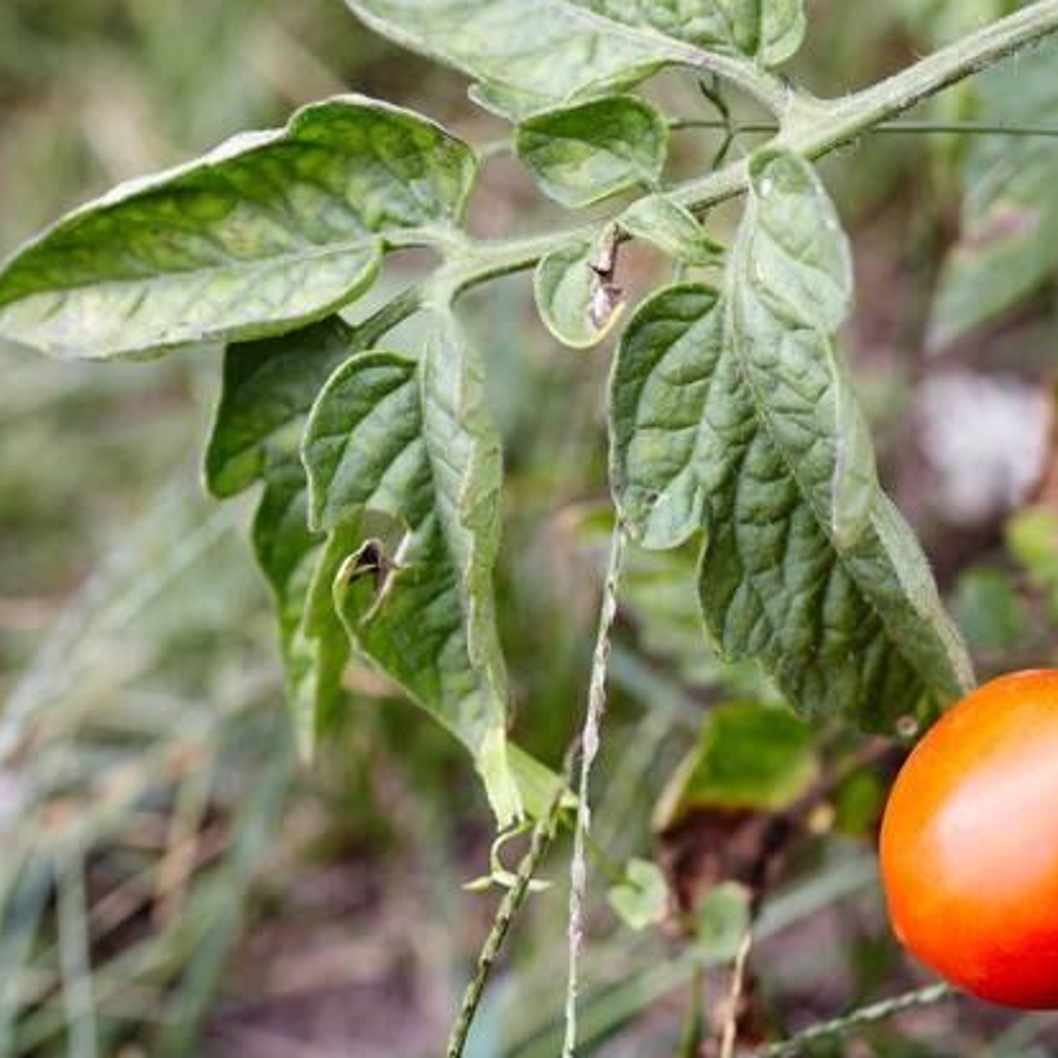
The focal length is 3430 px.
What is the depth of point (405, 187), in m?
0.424
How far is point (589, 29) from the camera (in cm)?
41.6
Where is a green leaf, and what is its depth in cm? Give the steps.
Pixel: (775, 466)
Edge pixels: (755, 162), (859, 724)
Size in pixels = sqrt((859 - 755)^2 + (724 - 162)^2) = 572 px
True size ≈ 6.8 cm
Distance from the camera = focal length * true size / size in pixels = 3430 * 6.8 / 572 = 40.8 cm
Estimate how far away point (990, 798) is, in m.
0.413
